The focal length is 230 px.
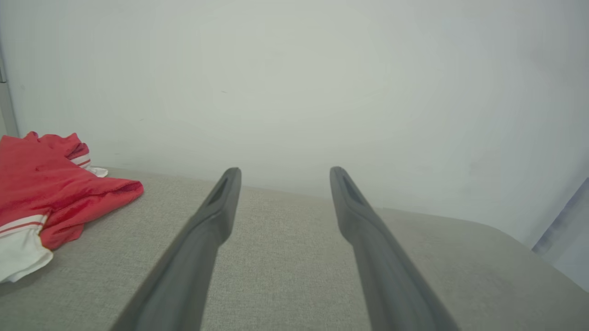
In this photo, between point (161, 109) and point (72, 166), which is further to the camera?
point (161, 109)

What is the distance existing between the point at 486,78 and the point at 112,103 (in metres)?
1.035

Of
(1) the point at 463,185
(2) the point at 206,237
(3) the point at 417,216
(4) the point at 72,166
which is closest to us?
(2) the point at 206,237

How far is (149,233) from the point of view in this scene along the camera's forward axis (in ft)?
0.974

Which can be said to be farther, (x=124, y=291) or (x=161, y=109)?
(x=161, y=109)

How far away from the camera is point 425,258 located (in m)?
0.372

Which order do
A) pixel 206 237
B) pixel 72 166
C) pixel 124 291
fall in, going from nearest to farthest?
pixel 206 237 → pixel 124 291 → pixel 72 166

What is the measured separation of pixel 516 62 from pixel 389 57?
0.395m

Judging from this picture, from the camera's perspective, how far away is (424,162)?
0.709 m

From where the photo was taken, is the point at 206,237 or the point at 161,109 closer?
the point at 206,237

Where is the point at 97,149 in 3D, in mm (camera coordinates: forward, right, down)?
(615, -549, -25)

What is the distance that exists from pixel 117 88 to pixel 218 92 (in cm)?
25.4

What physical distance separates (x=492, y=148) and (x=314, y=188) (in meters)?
0.600

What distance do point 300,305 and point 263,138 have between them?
0.455 metres

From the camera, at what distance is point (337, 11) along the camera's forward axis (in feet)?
1.756

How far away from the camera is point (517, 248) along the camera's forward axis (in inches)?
19.65

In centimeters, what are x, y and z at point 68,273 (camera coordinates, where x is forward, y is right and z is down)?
(22.2, -23.6, 12.1)

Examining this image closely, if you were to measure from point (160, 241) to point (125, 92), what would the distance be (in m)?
0.467

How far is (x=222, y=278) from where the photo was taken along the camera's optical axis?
0.259m

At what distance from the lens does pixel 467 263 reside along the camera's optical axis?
38.8 cm

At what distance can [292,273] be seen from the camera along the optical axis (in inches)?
11.27

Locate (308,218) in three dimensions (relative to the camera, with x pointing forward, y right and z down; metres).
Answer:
(0.410, 0.028, 0.110)

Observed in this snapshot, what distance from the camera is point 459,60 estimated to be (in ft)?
1.973
